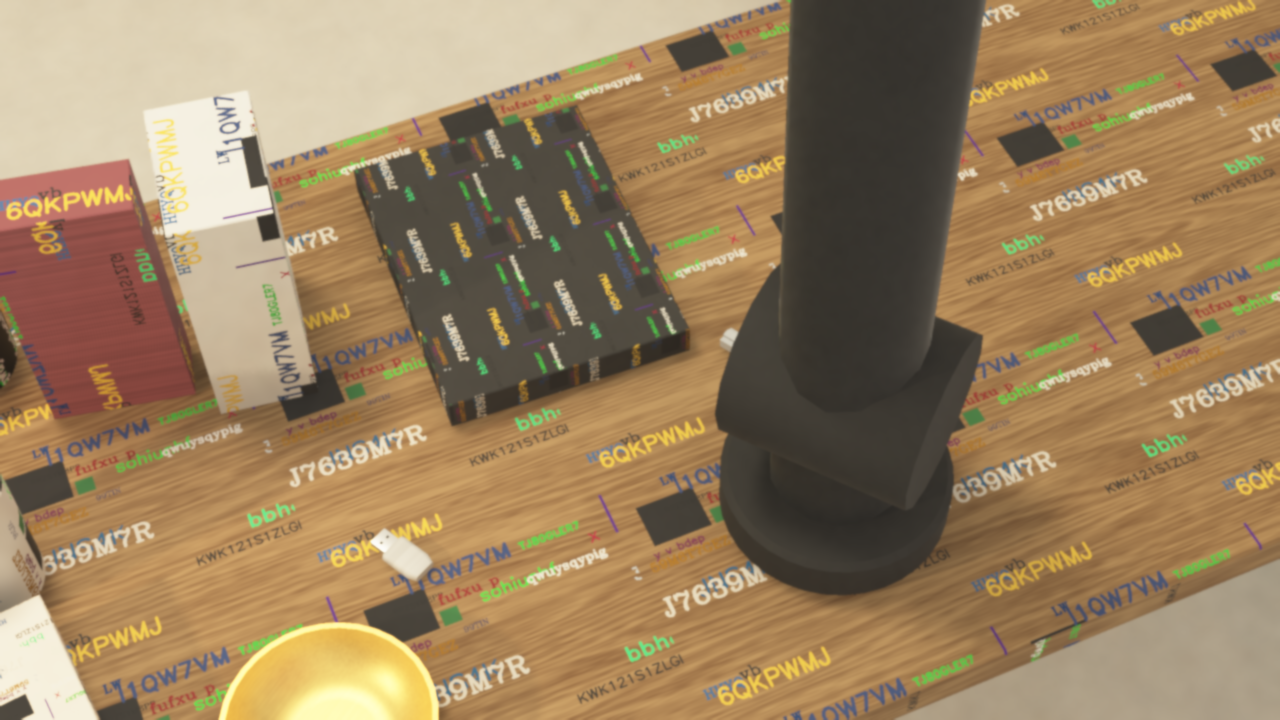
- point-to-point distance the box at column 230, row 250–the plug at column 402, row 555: 20.3 cm
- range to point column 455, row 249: 125.4 cm
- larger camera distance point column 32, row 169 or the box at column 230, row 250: Point column 32, row 169
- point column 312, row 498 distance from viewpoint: 117.4 cm
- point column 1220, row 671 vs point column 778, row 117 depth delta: 56.1 cm
